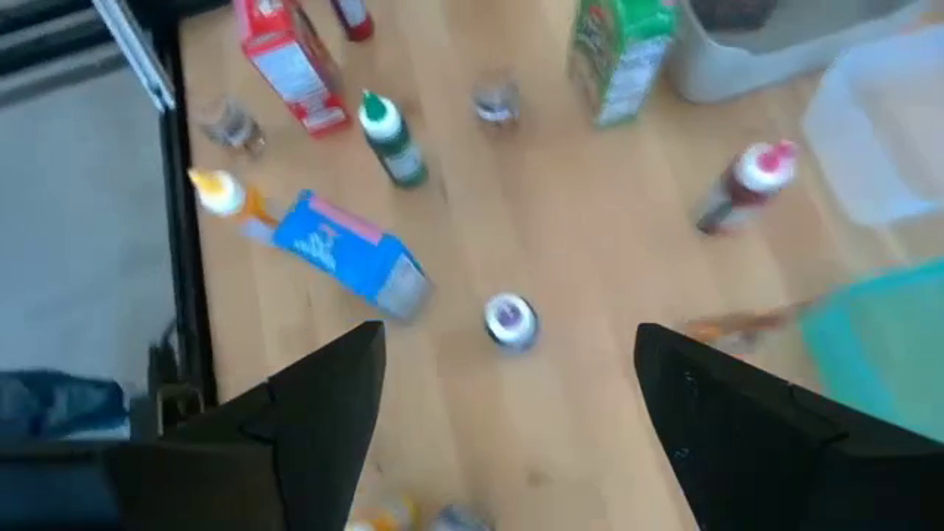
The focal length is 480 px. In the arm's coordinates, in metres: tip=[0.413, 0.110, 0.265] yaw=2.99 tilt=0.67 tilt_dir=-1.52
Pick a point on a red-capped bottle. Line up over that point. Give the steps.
Red-capped bottle: at (351, 21)
Going straight down, the gripper lands at: (539, 388)
Offset right in the image ≈ -0.166 m
Offset up in the image ≈ 0.341 m
Image right, in the arm's axes = (cos(yaw), sin(yaw)) = (cos(2.99), sin(2.99)) = (-0.989, 0.151)
Image up, in the arm's axes = (-sin(yaw), cos(yaw)) = (-0.151, -0.989)
Move = offset right × image right + offset up × image up = -0.166 × (-0.989, 0.151) + 0.341 × (-0.151, -0.989) = (0.113, -0.362) m
New position = tip + move = (0.413, 0.110) + (0.113, -0.362) = (0.526, -0.252) m
Length of the move = √(0.113² + (-0.362)²) = 0.379 m
Lined up before moving (within 0.02 m)? 0.379 ≥ 0.02, so no
